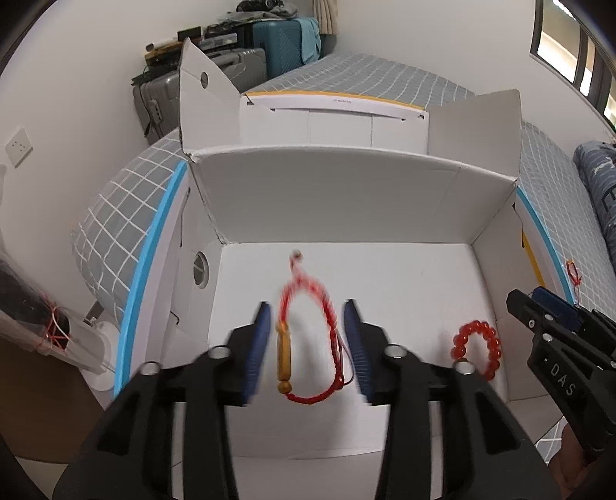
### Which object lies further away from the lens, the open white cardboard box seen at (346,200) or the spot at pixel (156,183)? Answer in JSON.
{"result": "spot at pixel (156,183)"}

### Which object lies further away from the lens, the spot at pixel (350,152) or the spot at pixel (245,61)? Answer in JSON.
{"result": "spot at pixel (245,61)"}

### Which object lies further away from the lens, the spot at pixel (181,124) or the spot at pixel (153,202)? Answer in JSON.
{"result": "spot at pixel (153,202)"}

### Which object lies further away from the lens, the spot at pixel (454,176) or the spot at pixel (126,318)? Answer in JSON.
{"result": "spot at pixel (454,176)"}

